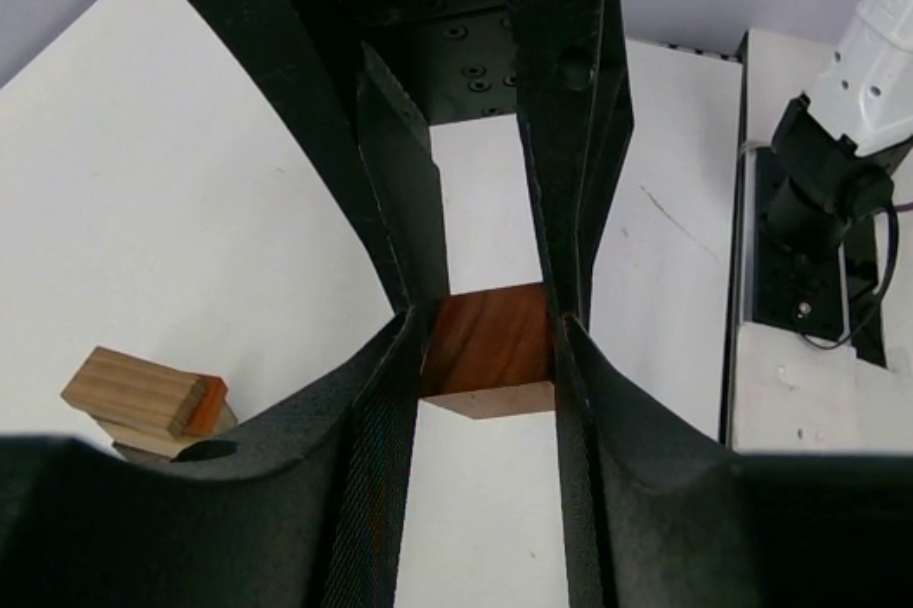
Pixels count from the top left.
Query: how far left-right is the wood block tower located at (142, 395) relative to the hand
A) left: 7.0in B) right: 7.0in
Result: A) left: 7.0in
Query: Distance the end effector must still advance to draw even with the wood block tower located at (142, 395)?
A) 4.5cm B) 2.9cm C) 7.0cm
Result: C) 7.0cm
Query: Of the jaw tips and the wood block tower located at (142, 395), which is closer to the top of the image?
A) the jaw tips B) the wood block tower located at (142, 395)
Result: A) the jaw tips
